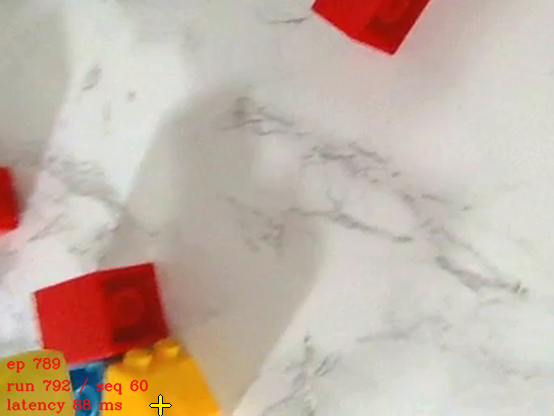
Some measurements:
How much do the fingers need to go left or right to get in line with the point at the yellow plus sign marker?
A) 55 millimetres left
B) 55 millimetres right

A

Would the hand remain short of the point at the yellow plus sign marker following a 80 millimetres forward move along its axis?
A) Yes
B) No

A

